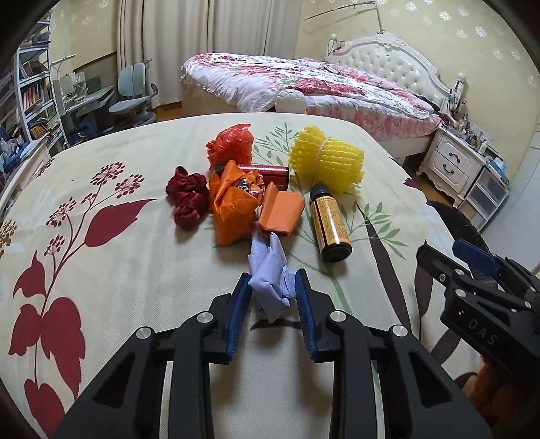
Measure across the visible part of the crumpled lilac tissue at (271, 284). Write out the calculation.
Physical size ≈ 5.3 cm
Edges: (271, 233), (271, 322)
Apparent size = 322 - 233 = 89 px
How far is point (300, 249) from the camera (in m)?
0.16
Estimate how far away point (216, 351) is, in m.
0.06
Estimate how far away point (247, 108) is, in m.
0.58
